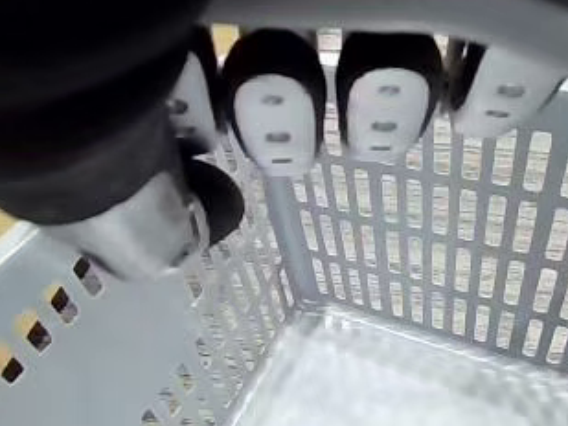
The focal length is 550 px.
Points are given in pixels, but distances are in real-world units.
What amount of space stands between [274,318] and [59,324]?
0.182 meters

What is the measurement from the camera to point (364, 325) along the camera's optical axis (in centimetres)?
38.4

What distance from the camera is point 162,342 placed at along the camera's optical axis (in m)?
0.279

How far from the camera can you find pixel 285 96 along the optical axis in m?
0.090

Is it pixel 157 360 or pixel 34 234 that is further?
pixel 157 360

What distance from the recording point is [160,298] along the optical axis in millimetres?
270

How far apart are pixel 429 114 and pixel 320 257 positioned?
28.2 centimetres

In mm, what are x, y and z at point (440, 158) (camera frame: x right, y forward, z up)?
(79, 280, 28)

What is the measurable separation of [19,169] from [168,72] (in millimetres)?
21

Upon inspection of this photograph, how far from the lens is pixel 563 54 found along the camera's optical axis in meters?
0.058

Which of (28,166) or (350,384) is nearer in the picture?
(28,166)

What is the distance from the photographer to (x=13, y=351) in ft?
0.671

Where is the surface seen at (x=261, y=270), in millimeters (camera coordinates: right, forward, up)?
(-14, 363, -37)

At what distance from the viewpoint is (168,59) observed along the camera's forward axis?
0.210ft

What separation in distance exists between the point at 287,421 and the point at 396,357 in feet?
0.259

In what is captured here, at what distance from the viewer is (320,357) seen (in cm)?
37.1

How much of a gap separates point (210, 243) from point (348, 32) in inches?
2.06

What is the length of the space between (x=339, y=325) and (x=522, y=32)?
34.3 cm

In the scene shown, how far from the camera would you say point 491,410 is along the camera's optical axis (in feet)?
1.102

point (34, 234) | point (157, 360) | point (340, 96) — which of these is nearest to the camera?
point (340, 96)

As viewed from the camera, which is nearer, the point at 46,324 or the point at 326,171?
the point at 46,324

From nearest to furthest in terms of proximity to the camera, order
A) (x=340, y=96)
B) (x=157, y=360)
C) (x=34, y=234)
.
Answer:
1. (x=340, y=96)
2. (x=34, y=234)
3. (x=157, y=360)

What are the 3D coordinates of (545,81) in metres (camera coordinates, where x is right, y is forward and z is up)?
(0.039, 0.081, 0.020)
